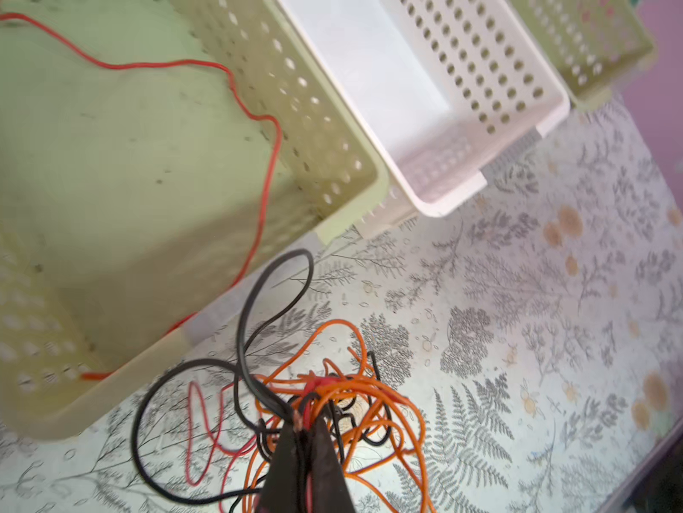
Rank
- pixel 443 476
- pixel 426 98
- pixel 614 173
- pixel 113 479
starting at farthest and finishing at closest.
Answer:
1. pixel 614 173
2. pixel 426 98
3. pixel 443 476
4. pixel 113 479

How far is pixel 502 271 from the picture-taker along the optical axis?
0.32 metres

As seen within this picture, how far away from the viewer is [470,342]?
28.5 centimetres

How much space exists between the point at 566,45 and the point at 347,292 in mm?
451

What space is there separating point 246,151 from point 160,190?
7.4 centimetres

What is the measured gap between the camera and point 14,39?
186 millimetres

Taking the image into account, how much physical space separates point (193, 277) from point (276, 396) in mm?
134

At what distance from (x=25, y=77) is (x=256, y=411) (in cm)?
27.8

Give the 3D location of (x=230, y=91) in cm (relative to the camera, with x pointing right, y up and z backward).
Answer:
(-9.8, 13.4, -24.5)

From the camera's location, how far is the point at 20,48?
18.5 centimetres

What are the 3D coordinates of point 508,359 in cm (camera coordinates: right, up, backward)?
(16.1, -9.5, -29.9)

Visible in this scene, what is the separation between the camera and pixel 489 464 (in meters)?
0.26

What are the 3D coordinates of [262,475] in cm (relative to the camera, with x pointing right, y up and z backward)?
(-5.5, -14.2, -18.7)

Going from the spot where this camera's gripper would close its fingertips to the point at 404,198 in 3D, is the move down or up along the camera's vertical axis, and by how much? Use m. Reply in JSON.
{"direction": "up", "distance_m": 0.090}

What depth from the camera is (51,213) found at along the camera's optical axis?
16.9 centimetres

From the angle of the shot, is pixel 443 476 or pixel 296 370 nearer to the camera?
pixel 296 370

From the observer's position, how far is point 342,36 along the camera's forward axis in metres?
0.31

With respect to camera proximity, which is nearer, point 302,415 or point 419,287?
point 302,415

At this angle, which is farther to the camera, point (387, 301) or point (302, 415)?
point (387, 301)

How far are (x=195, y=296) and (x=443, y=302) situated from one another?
0.22 meters

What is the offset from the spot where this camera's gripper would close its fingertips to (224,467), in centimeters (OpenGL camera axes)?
(-6.6, -7.8, -8.8)

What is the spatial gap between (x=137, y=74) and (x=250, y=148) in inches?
4.02

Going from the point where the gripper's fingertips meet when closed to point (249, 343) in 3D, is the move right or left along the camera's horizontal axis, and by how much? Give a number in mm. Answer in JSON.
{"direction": "left", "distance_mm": 55}

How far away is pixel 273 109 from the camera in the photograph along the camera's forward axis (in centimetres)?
22.8

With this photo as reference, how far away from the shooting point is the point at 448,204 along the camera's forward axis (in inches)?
7.80

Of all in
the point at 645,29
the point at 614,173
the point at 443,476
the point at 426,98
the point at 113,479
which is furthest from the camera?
the point at 614,173

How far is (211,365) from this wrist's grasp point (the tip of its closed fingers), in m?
0.13
